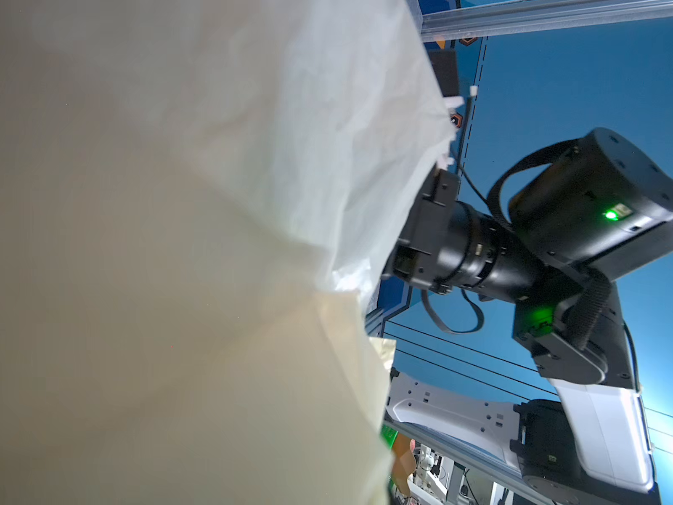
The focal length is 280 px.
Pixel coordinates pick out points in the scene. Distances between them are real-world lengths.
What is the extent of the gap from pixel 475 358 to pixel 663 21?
769mm

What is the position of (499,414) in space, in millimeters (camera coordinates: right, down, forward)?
(236, 219, 401)

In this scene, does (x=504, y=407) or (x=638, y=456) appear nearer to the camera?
(x=638, y=456)

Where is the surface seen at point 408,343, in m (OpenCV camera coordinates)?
(0.213, 0.251, 0.831)

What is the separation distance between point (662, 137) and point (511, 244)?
670mm

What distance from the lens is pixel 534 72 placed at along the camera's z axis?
638 millimetres

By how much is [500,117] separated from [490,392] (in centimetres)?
66.4

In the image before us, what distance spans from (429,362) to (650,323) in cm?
48.5

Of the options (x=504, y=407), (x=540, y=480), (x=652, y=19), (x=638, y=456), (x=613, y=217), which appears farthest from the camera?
(x=652, y=19)

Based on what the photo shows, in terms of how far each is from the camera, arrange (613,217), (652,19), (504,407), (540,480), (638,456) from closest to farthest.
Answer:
(613,217), (638,456), (540,480), (504,407), (652,19)

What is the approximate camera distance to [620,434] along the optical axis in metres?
0.231

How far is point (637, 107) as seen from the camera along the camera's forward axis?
0.550 metres

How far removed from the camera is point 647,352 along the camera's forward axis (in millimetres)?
576

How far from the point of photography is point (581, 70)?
59.2 cm

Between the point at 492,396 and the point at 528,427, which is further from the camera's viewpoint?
the point at 492,396

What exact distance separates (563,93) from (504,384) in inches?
26.24

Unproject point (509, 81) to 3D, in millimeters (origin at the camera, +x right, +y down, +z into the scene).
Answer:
(422, -390, 666)

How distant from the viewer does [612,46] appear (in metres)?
0.562

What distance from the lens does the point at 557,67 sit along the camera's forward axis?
0.613m

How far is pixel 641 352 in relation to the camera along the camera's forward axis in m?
0.580

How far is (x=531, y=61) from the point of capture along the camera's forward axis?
63.8 cm

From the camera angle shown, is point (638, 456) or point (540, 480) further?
point (540, 480)

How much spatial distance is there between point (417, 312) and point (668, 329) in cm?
51.8
